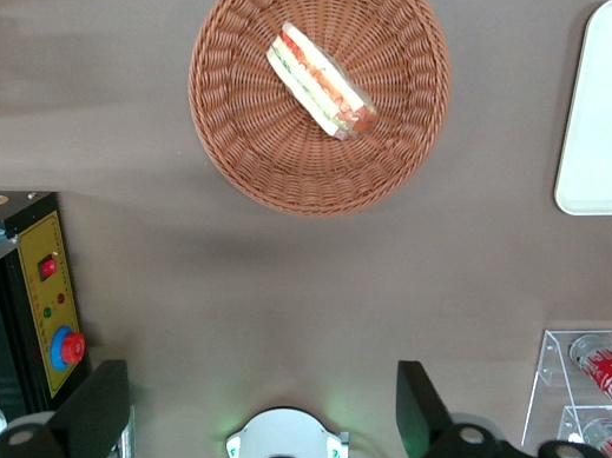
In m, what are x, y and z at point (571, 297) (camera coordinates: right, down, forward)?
(0.389, 0.100, 0.673)

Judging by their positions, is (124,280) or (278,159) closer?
(278,159)

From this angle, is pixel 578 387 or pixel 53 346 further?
pixel 578 387

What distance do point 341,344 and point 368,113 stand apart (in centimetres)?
38.0

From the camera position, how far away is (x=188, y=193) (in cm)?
61.2

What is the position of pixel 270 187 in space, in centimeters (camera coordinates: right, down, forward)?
(-4.4, -5.2, 56.9)

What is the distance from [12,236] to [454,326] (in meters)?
0.599

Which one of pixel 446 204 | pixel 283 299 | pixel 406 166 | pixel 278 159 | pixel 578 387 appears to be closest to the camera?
pixel 406 166

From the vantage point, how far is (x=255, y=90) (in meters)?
0.552

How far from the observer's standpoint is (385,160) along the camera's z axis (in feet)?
1.871

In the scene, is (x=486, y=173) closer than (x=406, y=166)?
No

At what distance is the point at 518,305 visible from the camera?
0.677m

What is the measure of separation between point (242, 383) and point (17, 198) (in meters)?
0.417

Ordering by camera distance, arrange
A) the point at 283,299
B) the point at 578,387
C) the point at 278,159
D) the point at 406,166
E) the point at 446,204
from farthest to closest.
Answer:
the point at 578,387, the point at 283,299, the point at 446,204, the point at 278,159, the point at 406,166

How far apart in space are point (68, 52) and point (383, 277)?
0.504 meters

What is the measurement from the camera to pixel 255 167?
0.572 metres

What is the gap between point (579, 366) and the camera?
0.683m

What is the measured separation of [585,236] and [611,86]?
7.92 inches

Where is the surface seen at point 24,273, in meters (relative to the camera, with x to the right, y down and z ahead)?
(-0.331, 0.053, 0.531)

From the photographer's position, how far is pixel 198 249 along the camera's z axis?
642 mm

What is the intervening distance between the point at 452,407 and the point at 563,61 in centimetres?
53.5

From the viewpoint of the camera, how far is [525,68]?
0.558 m

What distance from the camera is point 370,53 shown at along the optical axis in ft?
1.756
